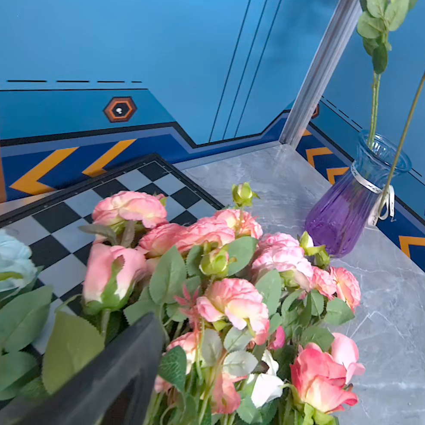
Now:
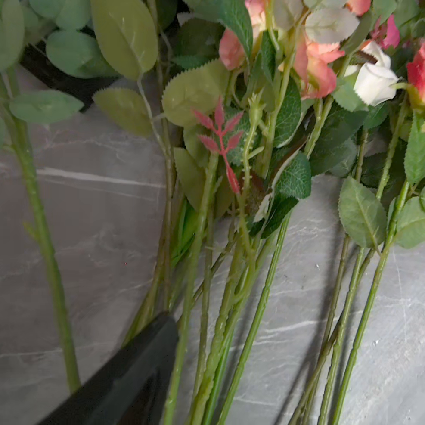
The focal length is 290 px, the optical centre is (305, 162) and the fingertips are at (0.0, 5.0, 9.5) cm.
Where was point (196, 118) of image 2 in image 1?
out of view
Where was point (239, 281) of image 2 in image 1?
out of view
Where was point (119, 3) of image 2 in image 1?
[80, 338]
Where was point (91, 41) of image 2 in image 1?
[29, 360]
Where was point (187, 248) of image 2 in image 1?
out of view
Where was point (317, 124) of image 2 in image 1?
out of view
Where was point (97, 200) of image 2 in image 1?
out of view
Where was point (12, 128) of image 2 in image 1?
out of view
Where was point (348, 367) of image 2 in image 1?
out of view
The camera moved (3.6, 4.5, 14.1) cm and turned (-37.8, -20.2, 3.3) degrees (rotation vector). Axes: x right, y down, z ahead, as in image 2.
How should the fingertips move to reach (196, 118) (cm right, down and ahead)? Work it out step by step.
Match in image 1: out of view, so can't triangulate
Estimated depth ≈ 19.3 cm
Right of the camera = (x - centre x) · depth / focal length = (196 - 305) · 19.3 / 290 = -7.3 cm
Down from the camera = (y - centre y) · depth / focal length = (118 - 162) · 19.3 / 290 = -2.9 cm
From the fingertips = (right, down, depth) - fingertips = (-7.3, -2.9, 19.3) - (0.0, 5.0, 9.5) = (-7.3, -7.9, 9.8) cm
Between the fingers? no
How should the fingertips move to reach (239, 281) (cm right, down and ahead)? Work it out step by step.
Match in image 1: out of view, so can't triangulate
Estimated depth ≈ 18.6 cm
Right of the camera ≈ -4.2 cm
Down from the camera ≈ 7.1 cm
From the fingertips = (right, down, depth) - fingertips = (-4.2, 7.1, 18.6) - (0.0, 5.0, 9.5) = (-4.2, 2.1, 9.1) cm
Between the fingers? no
